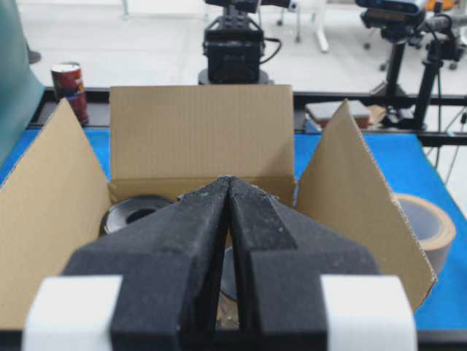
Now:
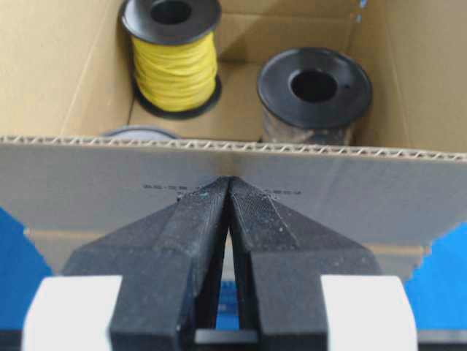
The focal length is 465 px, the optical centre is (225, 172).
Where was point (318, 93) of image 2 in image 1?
hidden
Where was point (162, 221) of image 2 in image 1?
on the gripper
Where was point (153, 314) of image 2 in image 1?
on the gripper
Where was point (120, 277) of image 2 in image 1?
on the gripper
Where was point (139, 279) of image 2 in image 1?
on the gripper
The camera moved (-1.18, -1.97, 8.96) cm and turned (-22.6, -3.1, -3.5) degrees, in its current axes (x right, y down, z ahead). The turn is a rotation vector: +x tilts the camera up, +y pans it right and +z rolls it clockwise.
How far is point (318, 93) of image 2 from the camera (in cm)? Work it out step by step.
In image 1: hidden, so can't triangulate
Depth ~ 33.4 cm
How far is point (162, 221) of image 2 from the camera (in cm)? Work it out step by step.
In image 1: it moves with the camera, so can't triangulate
Depth ~ 9.9 cm
